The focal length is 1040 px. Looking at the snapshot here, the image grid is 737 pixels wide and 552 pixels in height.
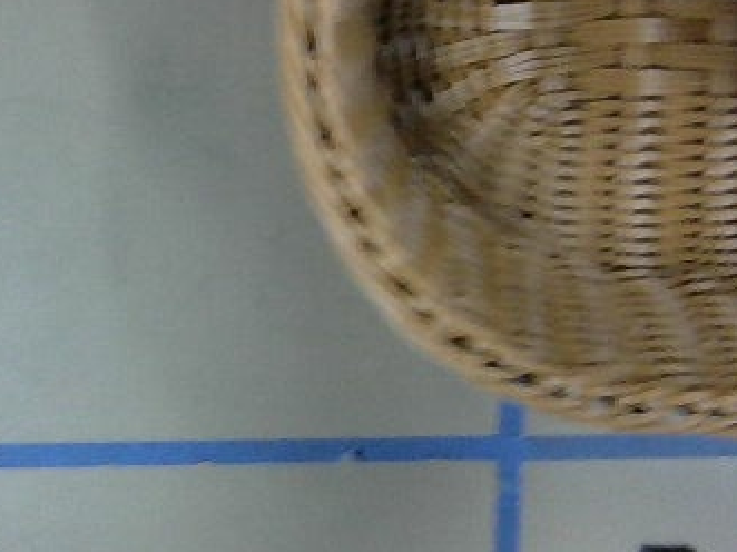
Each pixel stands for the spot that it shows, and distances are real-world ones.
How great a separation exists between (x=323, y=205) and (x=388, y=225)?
1.9 cm

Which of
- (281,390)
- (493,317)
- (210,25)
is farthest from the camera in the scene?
(281,390)

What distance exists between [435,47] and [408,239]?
0.079 m

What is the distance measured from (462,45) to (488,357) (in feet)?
0.374

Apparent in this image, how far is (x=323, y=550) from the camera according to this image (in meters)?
0.430

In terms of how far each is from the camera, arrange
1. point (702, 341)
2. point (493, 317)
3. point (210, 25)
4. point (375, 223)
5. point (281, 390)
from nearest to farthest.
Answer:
point (375, 223) < point (493, 317) < point (702, 341) < point (210, 25) < point (281, 390)

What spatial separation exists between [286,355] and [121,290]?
0.068 metres

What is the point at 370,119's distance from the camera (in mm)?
329

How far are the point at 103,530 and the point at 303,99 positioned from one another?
0.720 ft

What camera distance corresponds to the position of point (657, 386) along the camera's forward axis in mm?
317

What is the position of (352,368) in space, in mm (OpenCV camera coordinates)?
(-6, 36, 409)

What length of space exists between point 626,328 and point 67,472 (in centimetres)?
21.8

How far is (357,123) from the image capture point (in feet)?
0.993

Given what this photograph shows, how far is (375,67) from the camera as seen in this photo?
344 millimetres

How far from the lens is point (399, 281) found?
297 mm

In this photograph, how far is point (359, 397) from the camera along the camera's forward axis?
16.26 inches

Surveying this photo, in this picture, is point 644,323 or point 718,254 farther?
point 718,254

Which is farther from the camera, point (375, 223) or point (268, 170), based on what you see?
point (268, 170)

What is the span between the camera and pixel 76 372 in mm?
395

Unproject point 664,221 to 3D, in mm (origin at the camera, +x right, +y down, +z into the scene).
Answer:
(103, -20, 379)

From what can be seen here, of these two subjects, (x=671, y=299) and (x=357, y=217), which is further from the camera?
(x=671, y=299)

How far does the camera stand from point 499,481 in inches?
16.97

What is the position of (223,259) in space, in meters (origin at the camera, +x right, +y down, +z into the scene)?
(-0.055, -0.006, 0.390)
